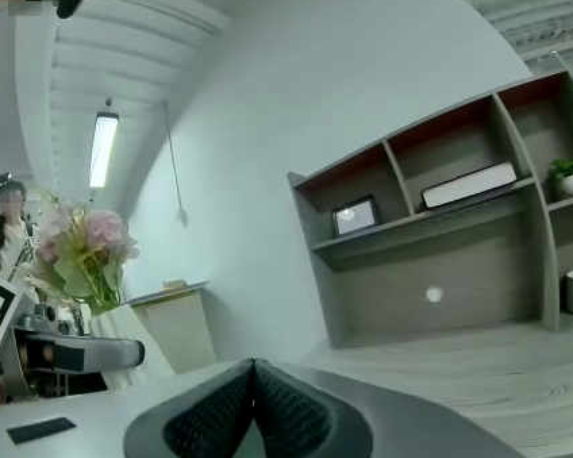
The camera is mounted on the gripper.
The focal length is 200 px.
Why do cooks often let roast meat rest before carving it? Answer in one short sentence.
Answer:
Resting lets the juices settle, so less runs out when the meat is cut.
Less than 10in from the camera: is that where the spot at <408, 224> is?
Answer:
no
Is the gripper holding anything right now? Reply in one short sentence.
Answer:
No, the gripper doesn't appear to be holding anything.
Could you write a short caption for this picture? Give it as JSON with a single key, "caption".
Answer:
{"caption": "A tilted view of a room with a bouquet of flowers and a grey shelving unit against a pale wall"}
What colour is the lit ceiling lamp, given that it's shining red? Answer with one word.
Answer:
White
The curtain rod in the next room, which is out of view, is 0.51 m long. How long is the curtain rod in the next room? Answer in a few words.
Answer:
0.51 m
For the spot at <176, 124> and the spot at <81, 253>, whose distance to the camera is larger? Answer in a sentence.
Answer:
Between the spot at <176, 124> and the spot at <81, 253>, the greater distance from the camera belongs to the spot at <176, 124>.
